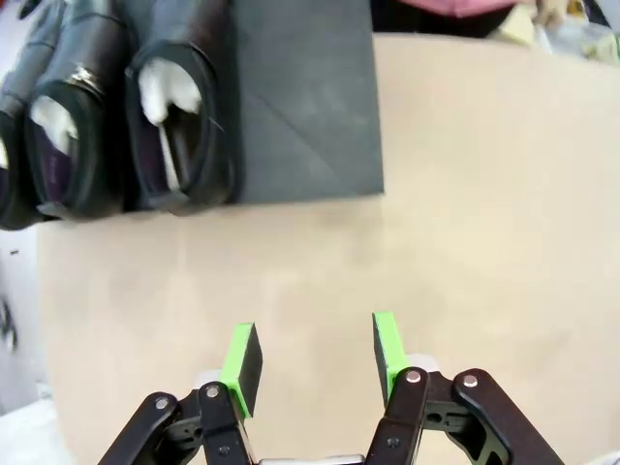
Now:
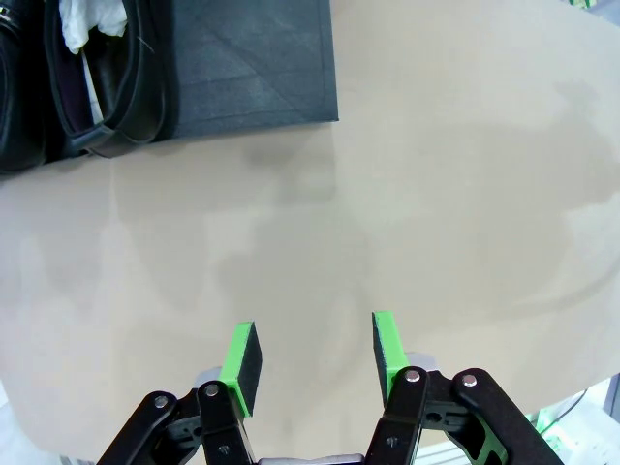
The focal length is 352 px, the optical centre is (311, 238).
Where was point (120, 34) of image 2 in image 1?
[195, 111]
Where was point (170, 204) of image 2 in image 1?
[234, 261]
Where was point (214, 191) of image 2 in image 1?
[274, 252]
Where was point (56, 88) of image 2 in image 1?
[138, 153]
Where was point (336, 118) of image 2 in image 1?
[383, 192]
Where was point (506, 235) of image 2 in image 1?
[544, 301]
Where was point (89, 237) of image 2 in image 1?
[157, 282]
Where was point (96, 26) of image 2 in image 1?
[174, 103]
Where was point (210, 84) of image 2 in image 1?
[273, 159]
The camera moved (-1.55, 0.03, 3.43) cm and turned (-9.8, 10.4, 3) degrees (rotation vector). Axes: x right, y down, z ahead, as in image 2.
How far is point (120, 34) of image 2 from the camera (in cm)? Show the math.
In image 1: (195, 111)
Lens distortion: too large to triangulate
Depth: about 19.7 cm
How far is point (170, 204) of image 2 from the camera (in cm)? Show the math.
In image 1: (234, 261)
Lens distortion: too large to triangulate
Depth: about 32.5 cm
